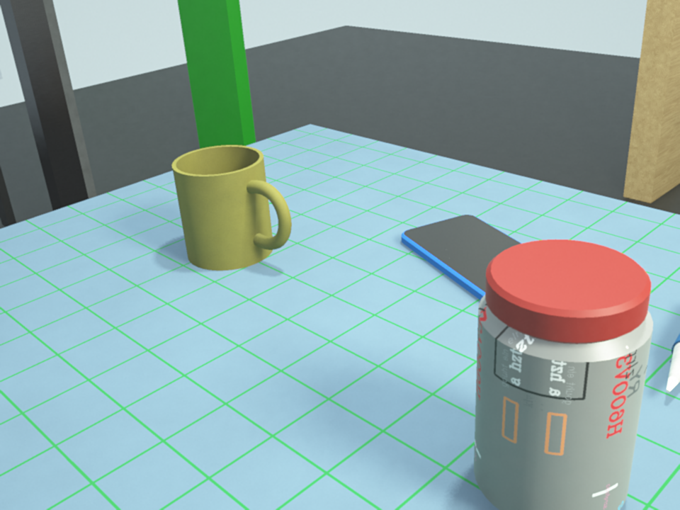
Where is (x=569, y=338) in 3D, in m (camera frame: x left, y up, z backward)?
(-0.086, -0.031, -0.277)

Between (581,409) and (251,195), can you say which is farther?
(251,195)

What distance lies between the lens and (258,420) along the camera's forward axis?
0.405 meters

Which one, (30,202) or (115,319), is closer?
(115,319)

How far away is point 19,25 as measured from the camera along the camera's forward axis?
219.6 centimetres

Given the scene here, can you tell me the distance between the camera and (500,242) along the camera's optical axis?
56.3 cm

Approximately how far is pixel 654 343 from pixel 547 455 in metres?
0.183

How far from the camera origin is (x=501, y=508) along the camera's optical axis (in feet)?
1.077

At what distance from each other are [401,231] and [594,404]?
335mm

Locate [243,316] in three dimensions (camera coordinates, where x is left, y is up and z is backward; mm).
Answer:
(66, -42, -504)

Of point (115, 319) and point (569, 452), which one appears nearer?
point (569, 452)

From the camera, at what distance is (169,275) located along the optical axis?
1.857 feet

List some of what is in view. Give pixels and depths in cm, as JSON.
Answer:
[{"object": "mug", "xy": [228, 207], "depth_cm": 54.5}]

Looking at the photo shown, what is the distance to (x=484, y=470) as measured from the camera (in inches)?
13.11

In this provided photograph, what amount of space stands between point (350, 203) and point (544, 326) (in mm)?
404

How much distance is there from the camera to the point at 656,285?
508 mm

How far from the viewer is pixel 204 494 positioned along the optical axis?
1.175 ft

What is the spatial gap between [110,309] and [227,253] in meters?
0.095
